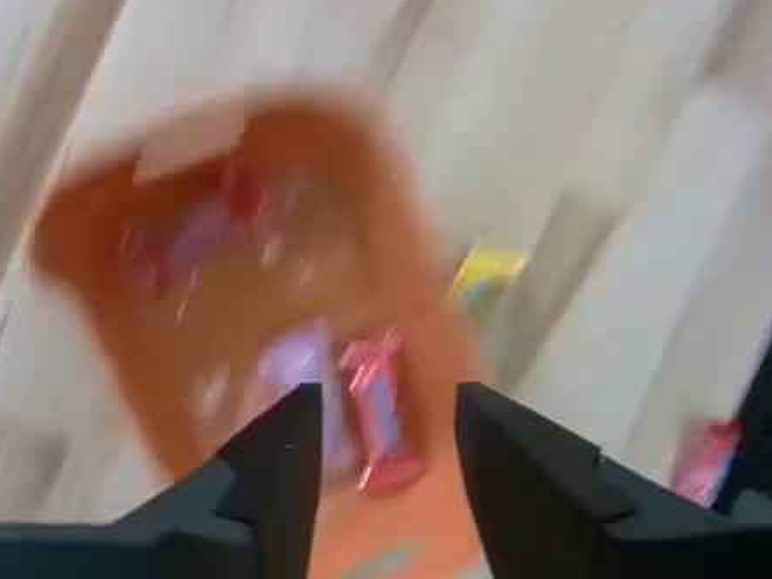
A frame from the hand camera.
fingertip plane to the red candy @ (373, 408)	4 in
